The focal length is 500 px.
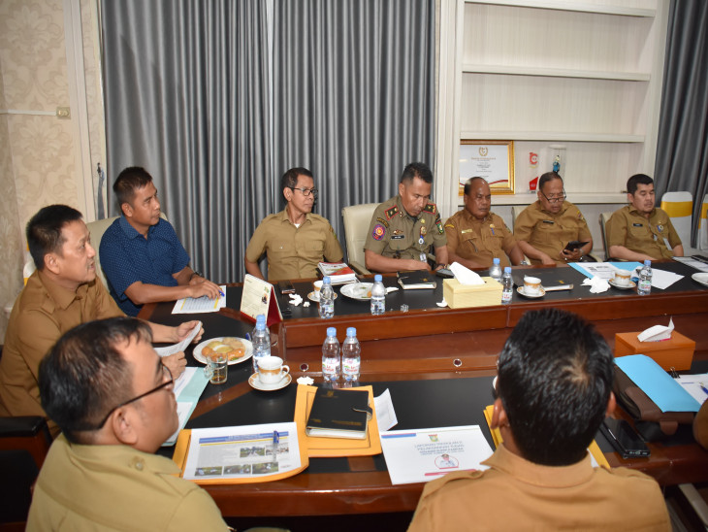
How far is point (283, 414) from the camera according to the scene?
1.46 metres

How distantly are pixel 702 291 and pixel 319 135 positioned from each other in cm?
255

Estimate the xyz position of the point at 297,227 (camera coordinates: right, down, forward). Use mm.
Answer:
(-365, -246, 3223)

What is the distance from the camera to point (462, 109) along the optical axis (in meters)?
4.15

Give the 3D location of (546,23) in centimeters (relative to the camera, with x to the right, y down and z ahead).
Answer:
(158, -199, 413)

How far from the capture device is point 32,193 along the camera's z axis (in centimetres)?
338

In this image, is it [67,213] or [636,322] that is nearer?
[67,213]

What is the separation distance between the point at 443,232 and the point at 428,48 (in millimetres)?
1443

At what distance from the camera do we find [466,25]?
4.01m

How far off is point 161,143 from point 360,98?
1453mm

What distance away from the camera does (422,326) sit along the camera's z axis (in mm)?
2100

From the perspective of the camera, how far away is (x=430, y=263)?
3480mm

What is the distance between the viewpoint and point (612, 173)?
4.53 m

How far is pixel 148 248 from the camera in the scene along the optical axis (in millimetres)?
2635

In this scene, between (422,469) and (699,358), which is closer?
(422,469)

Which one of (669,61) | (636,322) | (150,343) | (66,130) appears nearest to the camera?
(150,343)

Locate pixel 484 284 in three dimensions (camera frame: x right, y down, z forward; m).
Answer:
(0.57, 0.08, 2.18)

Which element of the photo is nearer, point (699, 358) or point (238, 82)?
point (699, 358)

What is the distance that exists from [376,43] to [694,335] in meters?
2.77

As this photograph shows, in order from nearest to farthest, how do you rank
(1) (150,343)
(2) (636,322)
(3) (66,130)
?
1. (1) (150,343)
2. (2) (636,322)
3. (3) (66,130)

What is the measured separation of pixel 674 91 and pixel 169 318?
4.42m

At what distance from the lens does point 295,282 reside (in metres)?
2.59

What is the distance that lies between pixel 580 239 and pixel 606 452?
2848mm
